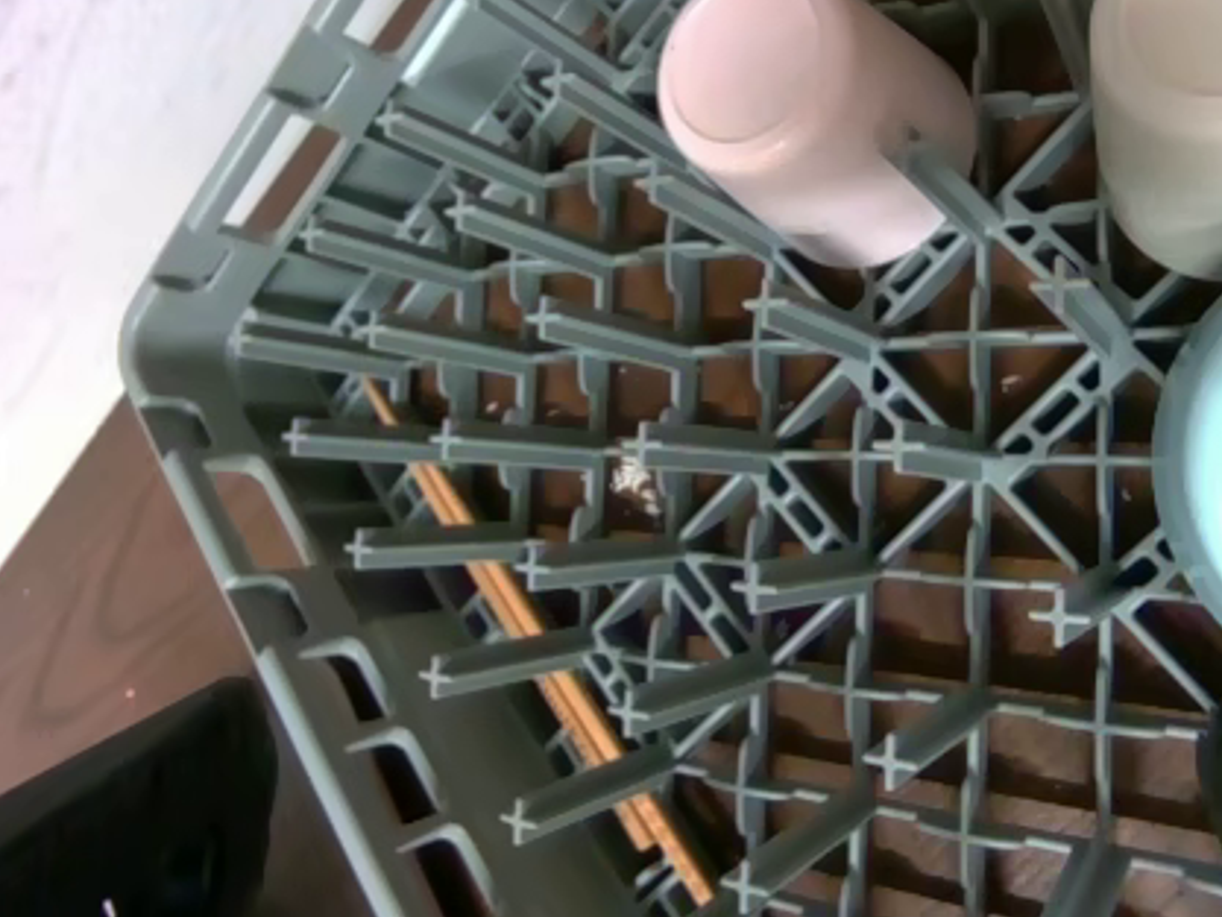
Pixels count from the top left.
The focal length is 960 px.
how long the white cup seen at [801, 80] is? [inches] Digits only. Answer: 3.4
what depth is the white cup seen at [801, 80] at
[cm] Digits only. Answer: 23.5
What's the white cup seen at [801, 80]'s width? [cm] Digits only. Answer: 6.1
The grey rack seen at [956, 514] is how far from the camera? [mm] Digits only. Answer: 303
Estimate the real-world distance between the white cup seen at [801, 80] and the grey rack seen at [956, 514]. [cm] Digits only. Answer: 14.4
